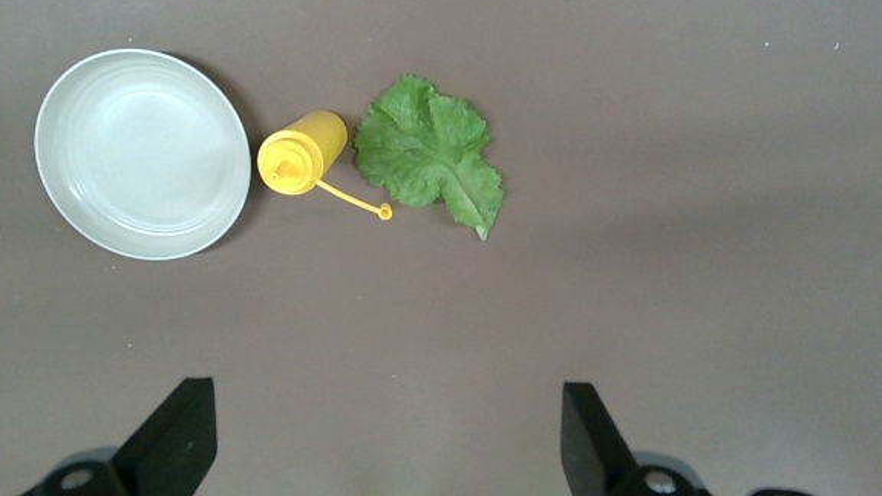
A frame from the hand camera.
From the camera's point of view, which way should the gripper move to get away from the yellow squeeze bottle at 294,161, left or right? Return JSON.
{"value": "right"}

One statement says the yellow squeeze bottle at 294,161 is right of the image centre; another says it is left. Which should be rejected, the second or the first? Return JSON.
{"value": "the first"}

